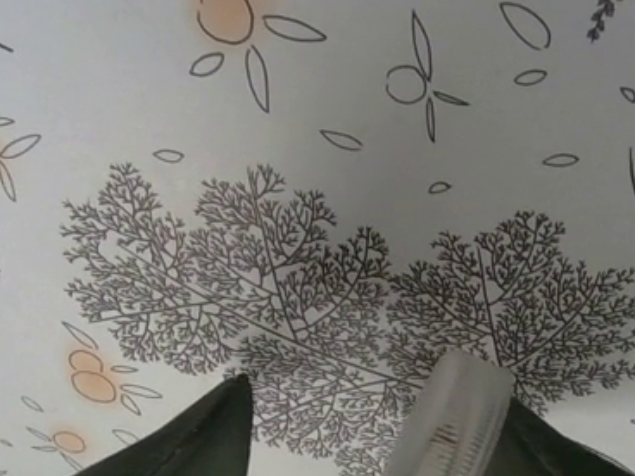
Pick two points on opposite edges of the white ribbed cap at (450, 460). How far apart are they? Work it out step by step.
Physical size: about 1.7 cm
Edge pixels: (399, 437), (482, 475)
Size in pixels = sqrt((482 - 399)^2 + (475 - 437)^2) = 91 px
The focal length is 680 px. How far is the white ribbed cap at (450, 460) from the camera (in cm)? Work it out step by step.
Distance = focal length * physical size / size in pixels = 680 * 1.7 / 91 = 12.7 cm
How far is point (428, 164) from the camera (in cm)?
12.0
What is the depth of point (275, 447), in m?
0.168
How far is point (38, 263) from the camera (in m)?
0.145
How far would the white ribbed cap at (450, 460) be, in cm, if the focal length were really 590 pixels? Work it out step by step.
Distance = focal length * physical size / size in pixels = 590 * 1.7 / 91 = 11.0 cm
